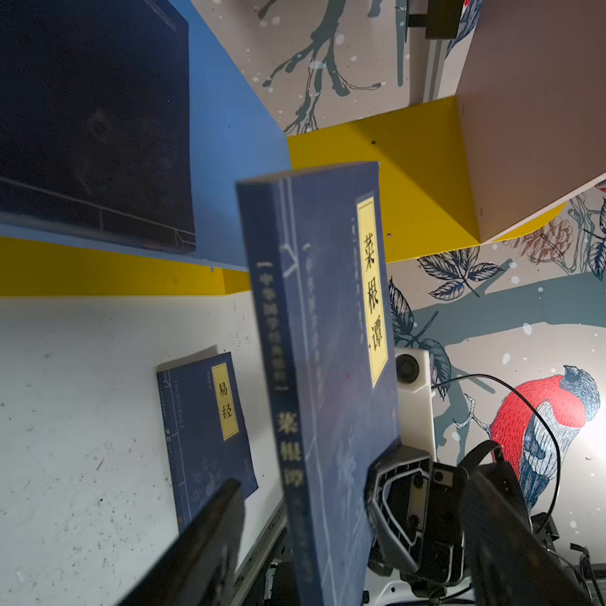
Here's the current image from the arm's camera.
**Question:** How close are the fingertips to the navy book at pixel (318, 430), distance-wise?
**Answer:** Approximately 0.025 meters.

**Question:** How close are the fingertips to the yellow label at pixel (220, 375), distance-wise?
**Answer:** Approximately 0.415 meters.

